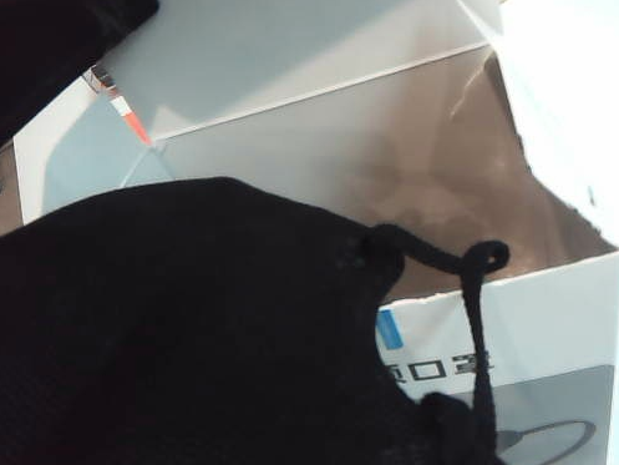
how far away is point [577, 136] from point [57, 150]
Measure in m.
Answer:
Somewhere around 0.518 metres.
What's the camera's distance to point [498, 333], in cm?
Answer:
13.5 centimetres or so.
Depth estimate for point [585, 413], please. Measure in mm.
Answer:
Its depth is about 160 millimetres.
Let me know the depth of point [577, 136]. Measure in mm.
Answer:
Around 345 millimetres.
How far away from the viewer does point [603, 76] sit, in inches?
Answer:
About 14.5 inches from the camera.
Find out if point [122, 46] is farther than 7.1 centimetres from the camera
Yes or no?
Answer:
yes
